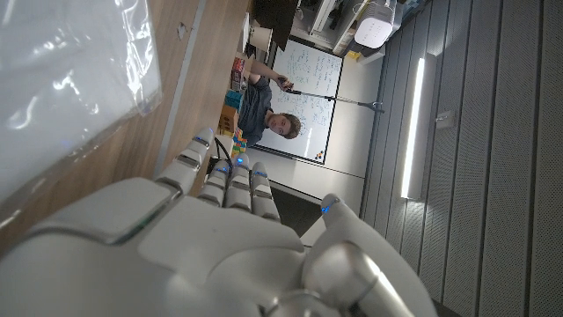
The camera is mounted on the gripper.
- Estimate the distance between the camera and the point at (297,33). Report lengths in feet.
- 7.4 ft
- Give the depth of the point at (107,33) relative to the camera. Report lengths in feet.
- 0.4 ft
- Distance of the point at (297,33) relative to the point at (107,33)? Report lengths in feet.
- 8.3 ft
